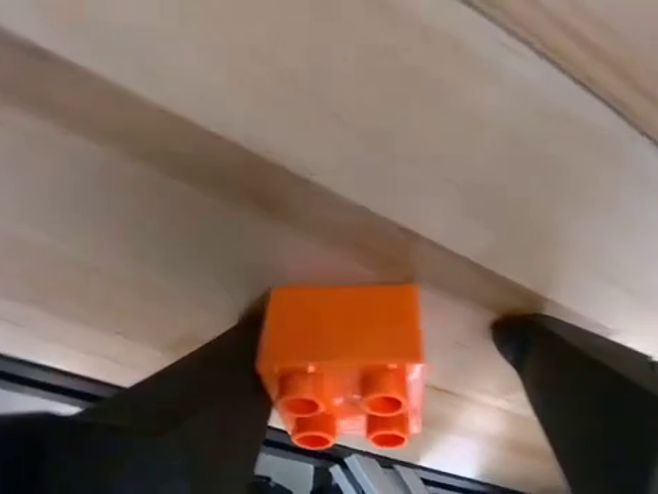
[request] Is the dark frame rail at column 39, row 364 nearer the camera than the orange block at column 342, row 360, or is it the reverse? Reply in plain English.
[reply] For the dark frame rail at column 39, row 364 versus the orange block at column 342, row 360, closer to the camera is the orange block.
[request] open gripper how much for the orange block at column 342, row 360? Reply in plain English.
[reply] To fit around the orange block at column 342, row 360, the fingers should spread 29 mm.
